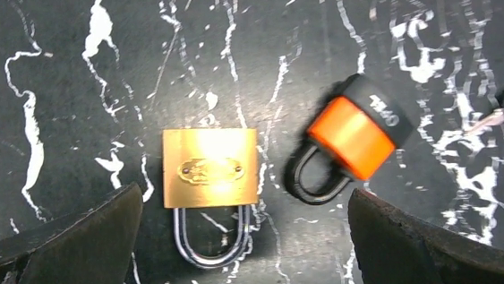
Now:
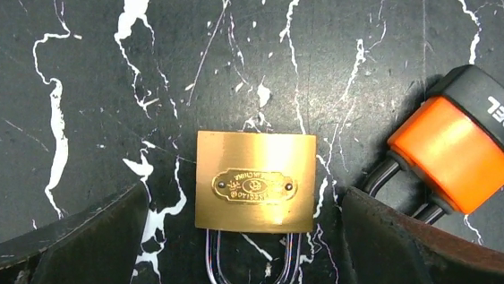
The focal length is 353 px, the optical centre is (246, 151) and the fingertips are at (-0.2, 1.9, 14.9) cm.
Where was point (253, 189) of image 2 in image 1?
[211, 172]
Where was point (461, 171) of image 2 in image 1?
[361, 150]
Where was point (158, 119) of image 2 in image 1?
[125, 123]
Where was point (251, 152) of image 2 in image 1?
[206, 144]
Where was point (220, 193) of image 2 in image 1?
[185, 178]
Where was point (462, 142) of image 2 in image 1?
[360, 129]
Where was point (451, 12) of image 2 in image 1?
[345, 36]
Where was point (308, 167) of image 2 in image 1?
[251, 154]
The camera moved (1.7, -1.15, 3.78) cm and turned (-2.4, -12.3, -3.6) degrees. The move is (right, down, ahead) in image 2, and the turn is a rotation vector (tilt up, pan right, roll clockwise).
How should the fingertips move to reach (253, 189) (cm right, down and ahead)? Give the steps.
In image 1: (211, 172)
Lens distortion: small
Without the rotation = (211, 172) rotated by (2.4, 12.3, 3.6) degrees = (286, 157)
Disparity in x = 286 - 253 = 33 px
Pixels from centre = 286 - 246 = 40 px
Depth = (focal length · move right - pixels from centre · move ahead) / disparity = (353 · 1.7 - 40 · 3.78) / 33 = (600.1 - 151.2) / 33 = 448.9 / 33 = 13.6 cm
Right of the camera = (x - centre x) · depth / focal length = (253 - 246) · 13.6 / 353 = 0.3 cm
Down from the camera = (y - centre y) · depth / focal length = (189 - 151) · 13.6 / 353 = 1.5 cm
Offset = (right, down, depth) - fingertips = (0.3, 1.5, 13.6) - (-0.2, 1.9, 14.9) = (0.5, -0.4, -1.3) cm
Between the fingers? maybe
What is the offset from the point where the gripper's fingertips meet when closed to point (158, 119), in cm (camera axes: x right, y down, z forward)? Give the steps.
In image 1: (125, 123)
Lens distortion: small
Without the rotation = (125, 123) rotated by (2.4, 12.3, 3.6) degrees = (207, 105)
Disparity in x = 207 - 158 = 49 px
Pixels from centre = 207 - 246 = -39 px
Depth = (focal length · move right - pixels from centre · move ahead) / disparity = (353 · 1.7 - (-39) · 3.78) / 49 = (600.1 - (-147.42)) / 49 = 747.52 / 49 = 15.3 cm
Right of the camera = (x - centre x) · depth / focal length = (158 - 246) · 15.3 / 353 = -3.8 cm
Down from the camera = (y - centre y) · depth / focal length = (119 - 151) · 15.3 / 353 = -1.4 cm
Offset = (right, down, depth) - fingertips = (-3.8, -1.4, 15.3) - (-0.2, 1.9, 14.9) = (-3.6, -3.3, 0.4) cm
Between the fingers? no
